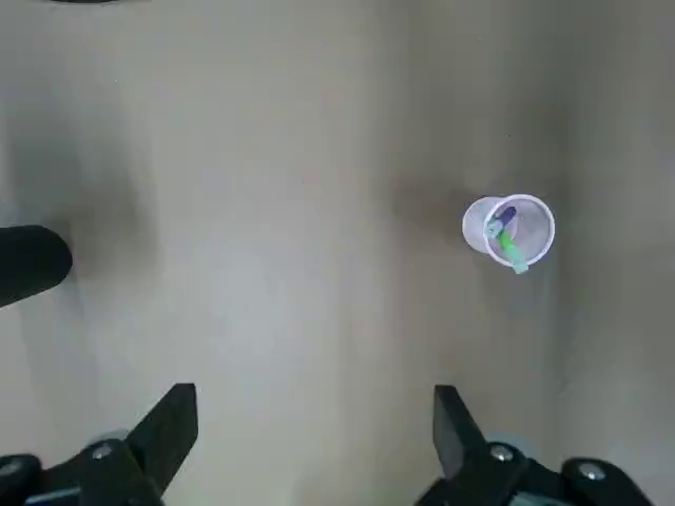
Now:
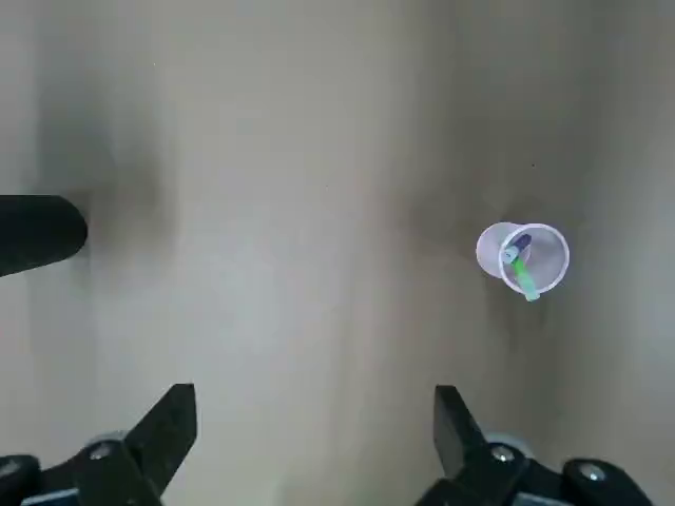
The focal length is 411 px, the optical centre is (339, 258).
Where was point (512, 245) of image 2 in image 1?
[495, 219]
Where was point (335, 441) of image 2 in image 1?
[344, 436]
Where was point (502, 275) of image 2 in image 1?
[488, 250]
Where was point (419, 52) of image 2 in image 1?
[380, 36]
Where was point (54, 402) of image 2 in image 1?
[61, 429]
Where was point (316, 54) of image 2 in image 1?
[277, 51]
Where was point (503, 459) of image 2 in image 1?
on the gripper
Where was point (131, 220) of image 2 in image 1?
[113, 240]
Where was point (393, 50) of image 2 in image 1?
[354, 37]
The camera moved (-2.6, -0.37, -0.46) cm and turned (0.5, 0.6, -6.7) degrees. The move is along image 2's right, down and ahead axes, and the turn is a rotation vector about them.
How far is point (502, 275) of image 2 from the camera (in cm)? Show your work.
Match in image 1: (488, 250)
Lens distortion: small
With the camera's turn undone = (488, 250) rotated by (-0.5, -0.6, 6.7) degrees = (483, 271)
Disparity in x = 483 − 502 = -19 px
Pixels from centre = 483 − 339 = 144 px
Depth = (focal length × move right − pixels from centre × move ahead) / disparity = (411 × (-2.6) − 144 × (-0.46)) / (-19) = (-1068.6 − (-66.24)) / (-19) = -1002.36 / (-19) = 52.8 cm
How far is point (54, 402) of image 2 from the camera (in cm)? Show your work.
Match in image 1: (61, 429)
Lens distortion: small
With the camera's turn undone = (61, 429) rotated by (-0.5, -0.6, 6.7) degrees = (35, 400)
Disparity in x = 35 − 54 = -19 px
Pixels from centre = 35 − 339 = -304 px
Depth = (focal length × move right − pixels from centre × move ahead) / disparity = (411 × (-2.6) − (-304) × (-0.46)) / (-19) = (-1068.6 − 139.84) / (-19) = -1208.44 / (-19) = 63.6 cm
